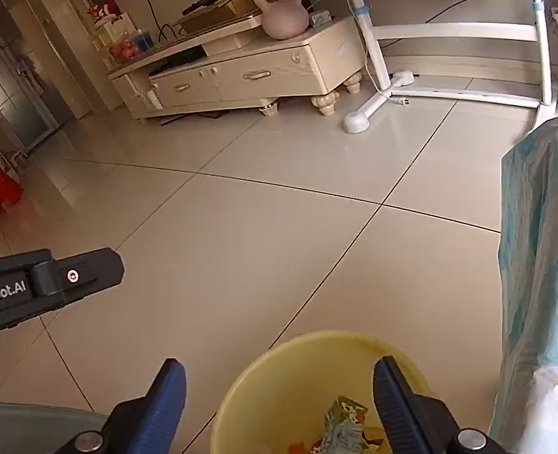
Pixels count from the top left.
Query: Okay, the spot at (447, 141) versus the spot at (23, 216): which one's closer to the camera?
Result: the spot at (447, 141)
Query: Camera distance of the spot at (408, 209)?
Result: 83.9 centimeters
Query: Please compare the spot at (50, 138) and the spot at (205, 377) and say which is nearer to the camera.
Result: the spot at (205, 377)
